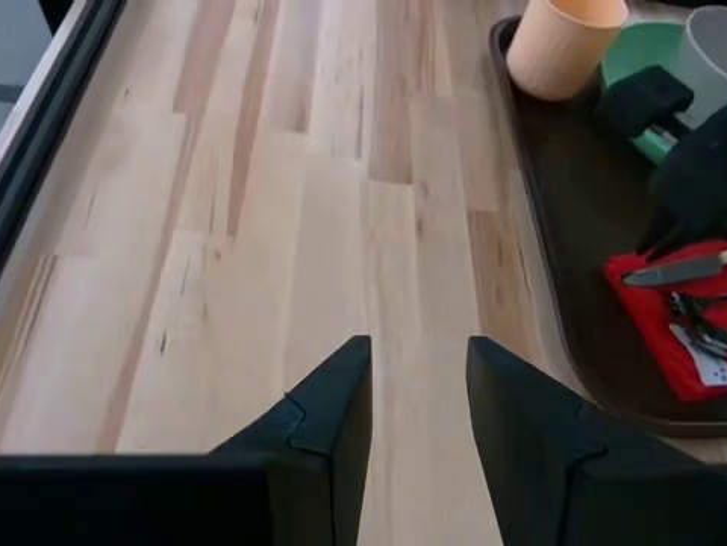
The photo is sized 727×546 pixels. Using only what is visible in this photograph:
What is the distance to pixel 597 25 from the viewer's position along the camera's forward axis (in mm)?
411

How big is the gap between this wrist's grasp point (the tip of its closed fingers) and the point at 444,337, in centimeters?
23.8

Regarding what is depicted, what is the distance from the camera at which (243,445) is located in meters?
0.06

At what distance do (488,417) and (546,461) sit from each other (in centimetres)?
2.2

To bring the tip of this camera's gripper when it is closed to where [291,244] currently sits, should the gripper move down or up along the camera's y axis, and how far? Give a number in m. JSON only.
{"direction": "up", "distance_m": 0.041}

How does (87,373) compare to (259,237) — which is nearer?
(87,373)

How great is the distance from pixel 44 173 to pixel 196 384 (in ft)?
0.66

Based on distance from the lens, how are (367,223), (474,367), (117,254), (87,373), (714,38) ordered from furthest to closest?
(714,38) → (367,223) → (117,254) → (87,373) → (474,367)

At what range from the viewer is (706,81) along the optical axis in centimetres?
44.8

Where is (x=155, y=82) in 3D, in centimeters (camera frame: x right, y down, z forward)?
(-17.9, -16.4, 43.0)

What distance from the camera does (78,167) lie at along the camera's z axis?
372 millimetres

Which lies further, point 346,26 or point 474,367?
point 346,26

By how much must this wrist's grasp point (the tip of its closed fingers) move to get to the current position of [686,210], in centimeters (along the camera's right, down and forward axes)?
(16.8, -5.6, 15.9)

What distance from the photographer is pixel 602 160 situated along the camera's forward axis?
458 mm

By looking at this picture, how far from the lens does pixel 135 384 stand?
0.971 feet

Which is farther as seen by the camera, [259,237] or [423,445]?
[259,237]

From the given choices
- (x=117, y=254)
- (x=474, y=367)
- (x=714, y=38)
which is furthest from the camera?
(x=714, y=38)

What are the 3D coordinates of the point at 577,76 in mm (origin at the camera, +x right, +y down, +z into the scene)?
(204, -187, 458)

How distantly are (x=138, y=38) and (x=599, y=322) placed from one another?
1.533ft

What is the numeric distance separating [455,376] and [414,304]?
59 millimetres

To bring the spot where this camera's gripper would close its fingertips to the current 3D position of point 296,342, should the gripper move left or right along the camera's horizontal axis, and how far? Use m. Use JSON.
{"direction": "left", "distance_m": 0.058}

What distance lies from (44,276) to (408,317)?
0.24 metres

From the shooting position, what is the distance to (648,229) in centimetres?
35.0

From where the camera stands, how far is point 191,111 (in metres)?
0.42

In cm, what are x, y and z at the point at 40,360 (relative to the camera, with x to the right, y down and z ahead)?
(-19.1, 5.2, 29.5)

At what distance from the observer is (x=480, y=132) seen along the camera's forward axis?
45.8 centimetres

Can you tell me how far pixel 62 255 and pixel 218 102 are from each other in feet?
0.60
